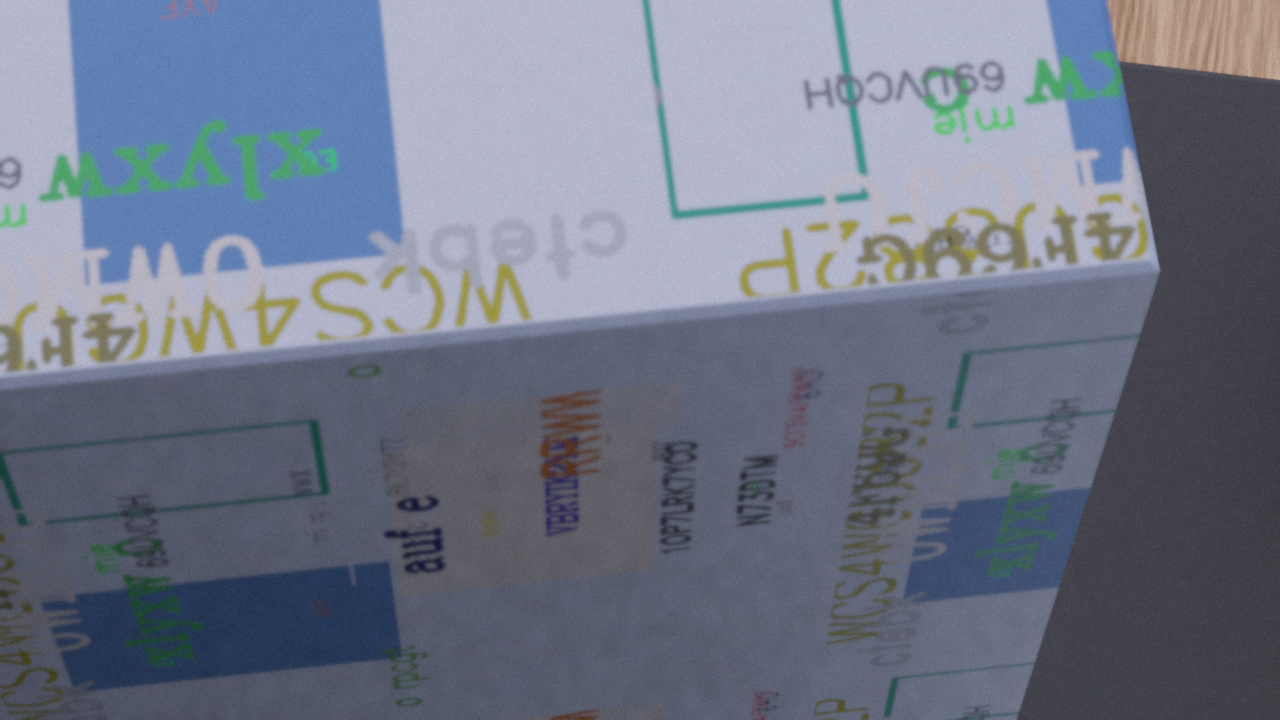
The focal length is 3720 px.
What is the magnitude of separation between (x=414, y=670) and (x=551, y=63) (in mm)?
83

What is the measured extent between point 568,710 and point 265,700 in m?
0.03

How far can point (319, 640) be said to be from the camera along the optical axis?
35.9 centimetres

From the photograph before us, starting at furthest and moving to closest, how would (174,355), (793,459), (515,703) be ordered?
(515,703), (793,459), (174,355)

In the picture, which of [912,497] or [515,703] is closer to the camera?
[912,497]

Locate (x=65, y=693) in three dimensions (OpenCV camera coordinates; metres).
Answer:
(-0.056, 0.033, 0.364)

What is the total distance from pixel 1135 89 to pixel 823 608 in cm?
21.4

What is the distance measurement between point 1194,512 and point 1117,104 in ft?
0.76

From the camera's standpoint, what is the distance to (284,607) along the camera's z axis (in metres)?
0.35

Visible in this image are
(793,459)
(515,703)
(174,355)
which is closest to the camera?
(174,355)

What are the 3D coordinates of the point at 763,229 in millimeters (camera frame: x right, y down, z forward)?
(10, -11, 305)

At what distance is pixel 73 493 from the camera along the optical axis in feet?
1.05

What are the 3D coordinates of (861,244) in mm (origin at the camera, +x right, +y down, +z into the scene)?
(18, -9, 304)

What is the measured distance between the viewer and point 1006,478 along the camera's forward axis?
342 mm

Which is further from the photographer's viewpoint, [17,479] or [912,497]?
[912,497]

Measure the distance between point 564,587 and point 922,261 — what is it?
0.216ft

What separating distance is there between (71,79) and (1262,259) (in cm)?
27.9

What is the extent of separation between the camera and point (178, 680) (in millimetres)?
365

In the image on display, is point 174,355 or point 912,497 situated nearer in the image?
point 174,355

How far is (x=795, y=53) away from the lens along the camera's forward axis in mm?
312

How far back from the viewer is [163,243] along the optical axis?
0.30 m

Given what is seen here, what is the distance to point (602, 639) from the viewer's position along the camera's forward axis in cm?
36.8

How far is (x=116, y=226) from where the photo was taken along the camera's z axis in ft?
1.00
